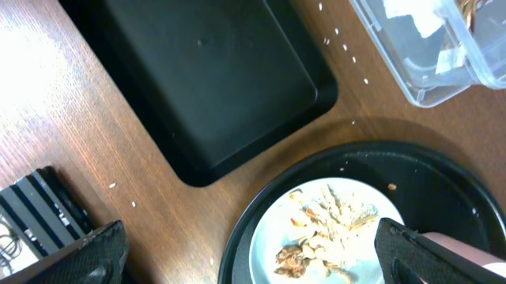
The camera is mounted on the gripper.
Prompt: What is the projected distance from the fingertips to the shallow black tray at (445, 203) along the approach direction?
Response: 0.181 meters more.

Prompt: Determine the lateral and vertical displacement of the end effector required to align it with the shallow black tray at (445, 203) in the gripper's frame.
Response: Go 0.239 meters right and 0.136 meters down.

